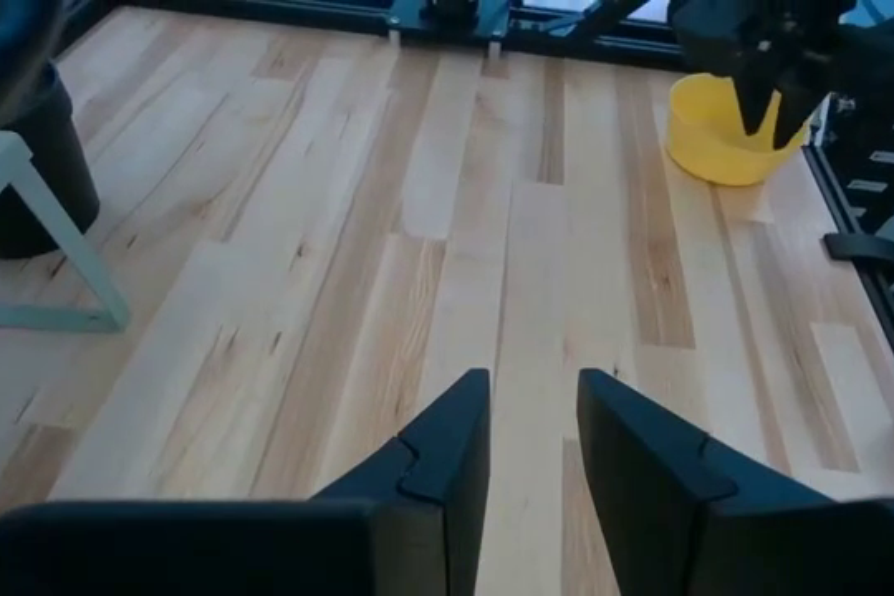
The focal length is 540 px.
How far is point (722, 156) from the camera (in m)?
0.454
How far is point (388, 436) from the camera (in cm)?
31.1
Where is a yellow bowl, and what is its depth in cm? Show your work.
Pixel: (729, 158)
Edge pixels: (669, 114), (792, 152)
Apparent span = √((792 − 669)² + (152 − 114)²) = 129 px
True span ≈ 10.6 cm
Distance = focal length × true span ÷ apparent span = 540 × 10.6 ÷ 129 = 44.4 cm
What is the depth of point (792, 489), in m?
0.061
